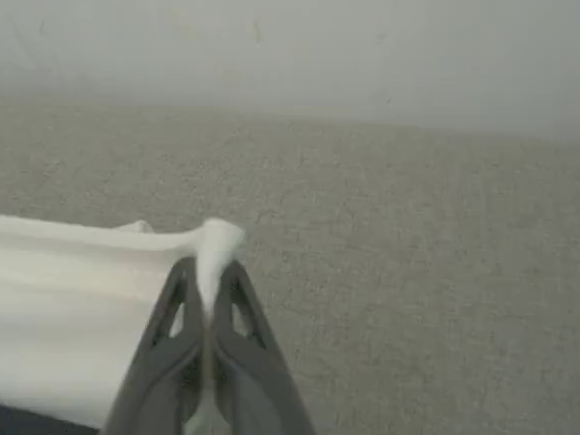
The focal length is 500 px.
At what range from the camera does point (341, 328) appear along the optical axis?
0.236 meters

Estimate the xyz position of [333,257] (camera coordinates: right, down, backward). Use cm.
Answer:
(2.2, 2.1, -26.6)

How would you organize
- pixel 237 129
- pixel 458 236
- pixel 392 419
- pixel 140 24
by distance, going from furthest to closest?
pixel 140 24, pixel 237 129, pixel 458 236, pixel 392 419

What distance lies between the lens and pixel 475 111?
48.1cm

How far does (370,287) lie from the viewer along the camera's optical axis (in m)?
0.253

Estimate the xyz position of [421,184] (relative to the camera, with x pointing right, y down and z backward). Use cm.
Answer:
(7.6, -1.9, -30.9)

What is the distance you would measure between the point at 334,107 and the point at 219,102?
0.383 feet

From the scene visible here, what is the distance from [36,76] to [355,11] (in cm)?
34.7

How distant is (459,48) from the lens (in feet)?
1.430

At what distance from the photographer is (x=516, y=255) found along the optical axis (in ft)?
0.890

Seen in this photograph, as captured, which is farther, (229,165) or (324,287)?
(229,165)

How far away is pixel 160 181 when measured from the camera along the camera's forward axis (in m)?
0.308

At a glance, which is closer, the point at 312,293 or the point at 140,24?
the point at 312,293

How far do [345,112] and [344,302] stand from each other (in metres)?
0.290

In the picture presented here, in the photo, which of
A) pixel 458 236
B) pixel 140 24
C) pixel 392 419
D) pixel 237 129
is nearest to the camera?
pixel 392 419

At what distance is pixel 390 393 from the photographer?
21.6 centimetres

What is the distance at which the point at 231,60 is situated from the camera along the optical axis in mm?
469

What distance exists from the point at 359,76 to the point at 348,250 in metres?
0.248

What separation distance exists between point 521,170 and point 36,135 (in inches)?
12.98

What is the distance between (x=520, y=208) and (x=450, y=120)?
213 millimetres

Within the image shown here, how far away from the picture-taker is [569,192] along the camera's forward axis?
30.8 centimetres

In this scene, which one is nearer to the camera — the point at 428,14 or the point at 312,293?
the point at 312,293

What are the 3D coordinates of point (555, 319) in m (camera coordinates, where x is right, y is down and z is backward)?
(0.119, 0.046, -0.245)
